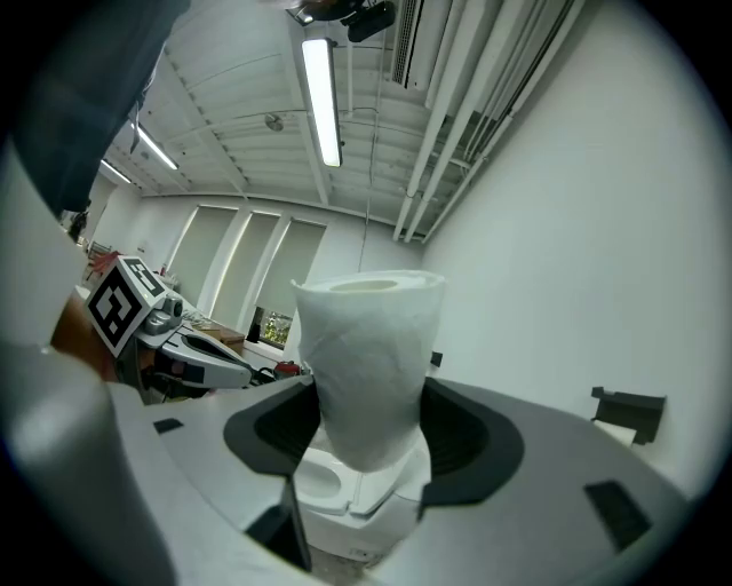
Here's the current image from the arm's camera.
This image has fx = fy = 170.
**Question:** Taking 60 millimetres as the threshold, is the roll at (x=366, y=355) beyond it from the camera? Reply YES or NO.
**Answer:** YES

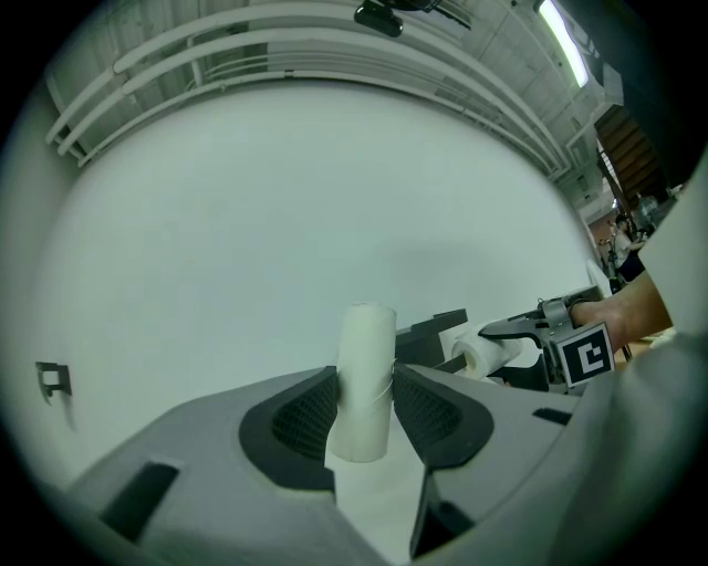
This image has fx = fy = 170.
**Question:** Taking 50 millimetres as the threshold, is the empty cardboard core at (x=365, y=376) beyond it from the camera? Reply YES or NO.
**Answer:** YES

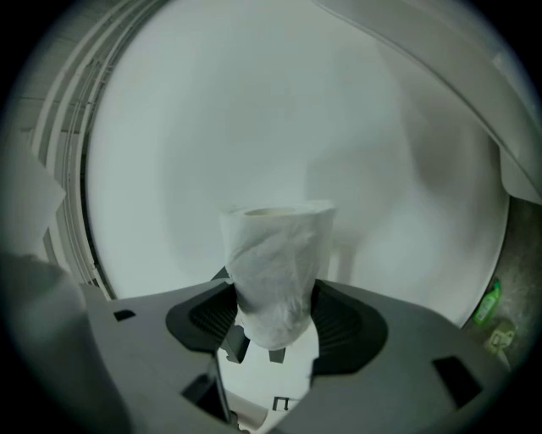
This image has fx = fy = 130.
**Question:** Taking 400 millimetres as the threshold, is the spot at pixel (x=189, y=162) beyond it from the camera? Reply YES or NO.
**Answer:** NO

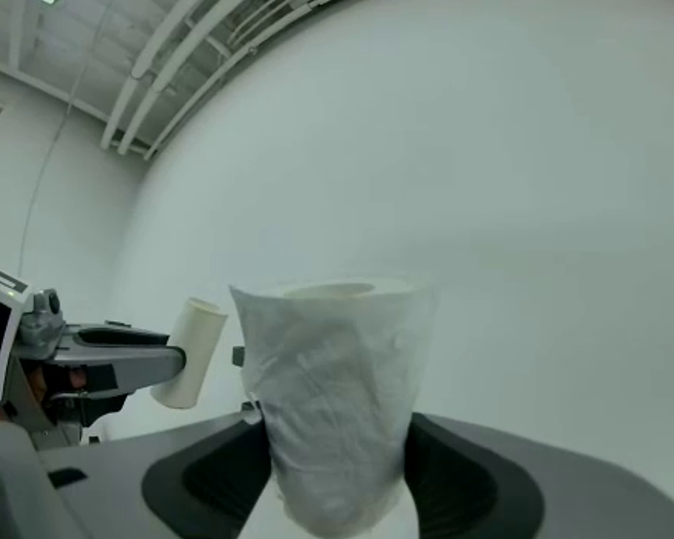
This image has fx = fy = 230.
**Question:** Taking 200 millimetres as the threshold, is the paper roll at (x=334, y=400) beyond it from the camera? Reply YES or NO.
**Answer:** NO

